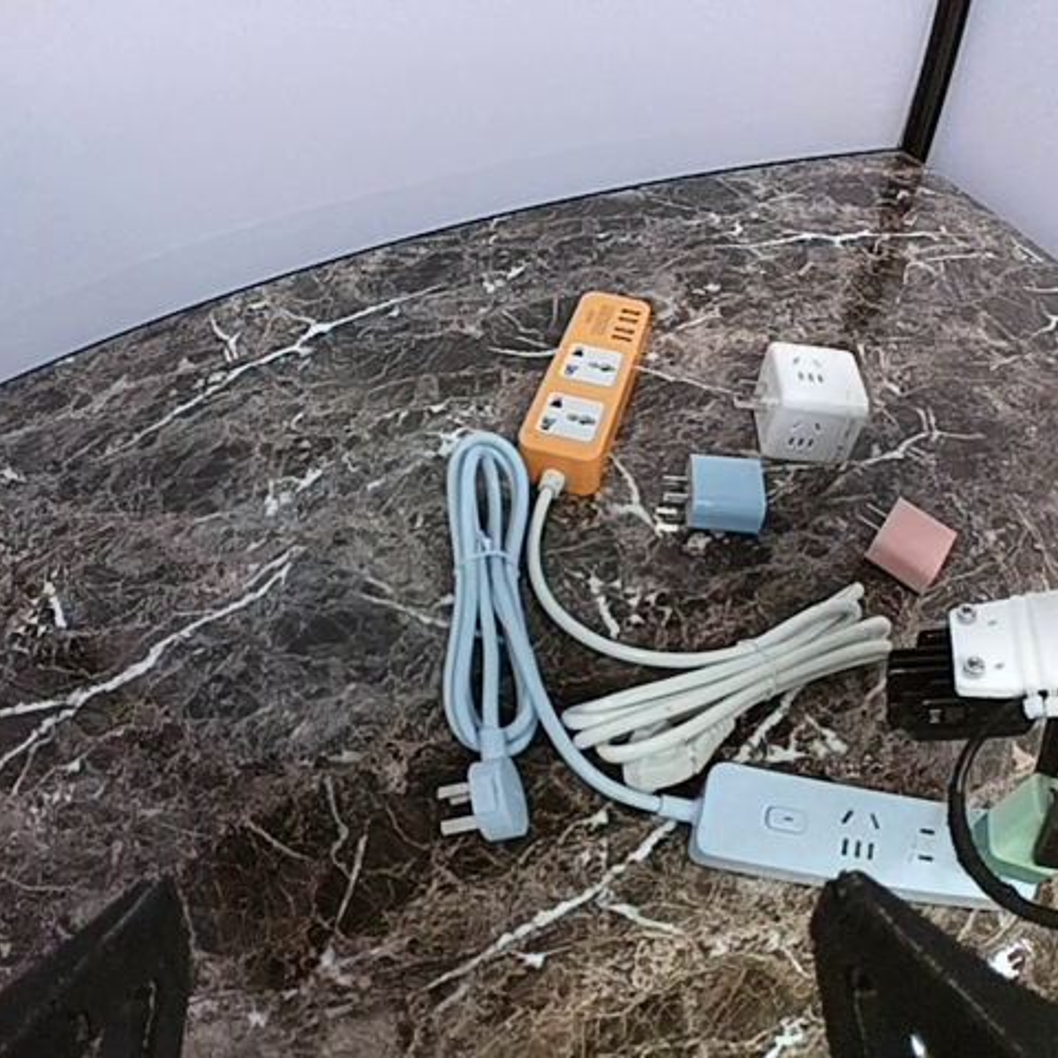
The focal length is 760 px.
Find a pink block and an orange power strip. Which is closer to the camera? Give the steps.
Pink block: pixel (911, 549), depth ≈ 38.0 cm
Orange power strip: pixel (578, 408), depth ≈ 44.1 cm
Compare the depths: 38.0 < 44.1
Closer: pink block
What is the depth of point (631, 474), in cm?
44.9
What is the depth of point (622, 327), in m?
0.486
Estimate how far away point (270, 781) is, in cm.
34.1
